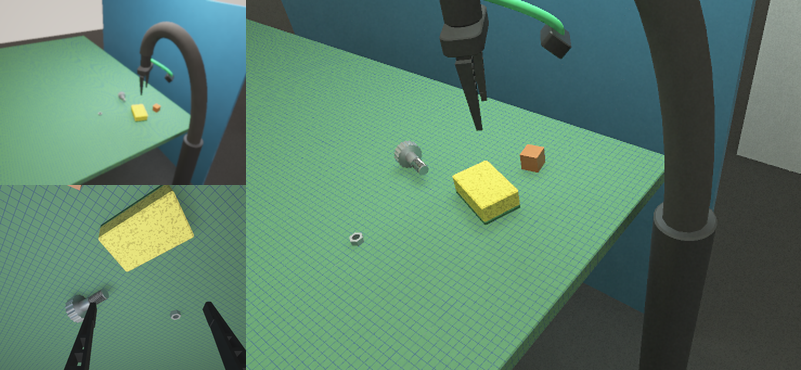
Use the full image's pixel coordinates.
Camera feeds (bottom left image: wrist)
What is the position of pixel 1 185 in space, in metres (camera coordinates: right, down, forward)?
(-0.147, -0.110, 0.229)

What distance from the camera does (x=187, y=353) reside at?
0.52 metres

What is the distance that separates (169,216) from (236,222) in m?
0.12

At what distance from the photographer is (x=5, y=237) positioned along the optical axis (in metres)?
0.28

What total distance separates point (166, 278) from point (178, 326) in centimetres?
15.7

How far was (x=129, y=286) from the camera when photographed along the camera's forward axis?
1.128ft

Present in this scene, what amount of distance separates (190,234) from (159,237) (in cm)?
4.0

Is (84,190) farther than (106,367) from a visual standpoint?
No

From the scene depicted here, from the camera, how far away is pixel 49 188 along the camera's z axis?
232 millimetres

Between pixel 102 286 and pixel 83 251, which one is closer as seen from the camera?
pixel 83 251

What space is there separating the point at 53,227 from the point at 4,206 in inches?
2.49

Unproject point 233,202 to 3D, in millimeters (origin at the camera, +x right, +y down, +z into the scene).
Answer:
(146, -99, 245)

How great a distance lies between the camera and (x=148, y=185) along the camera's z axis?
23.0 cm

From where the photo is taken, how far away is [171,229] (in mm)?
228

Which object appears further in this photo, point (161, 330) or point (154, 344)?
point (154, 344)

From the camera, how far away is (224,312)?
400 mm

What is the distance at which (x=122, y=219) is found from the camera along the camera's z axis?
22.9 centimetres
